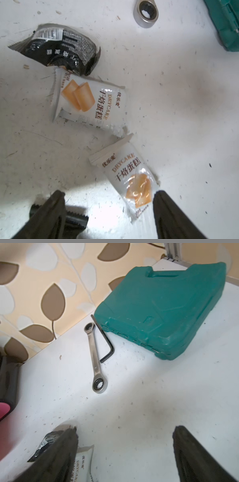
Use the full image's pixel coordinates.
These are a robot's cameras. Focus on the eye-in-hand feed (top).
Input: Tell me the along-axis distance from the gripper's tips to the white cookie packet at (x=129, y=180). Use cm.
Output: 3.6
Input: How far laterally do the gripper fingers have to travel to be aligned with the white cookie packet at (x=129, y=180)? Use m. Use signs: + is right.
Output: +0.019
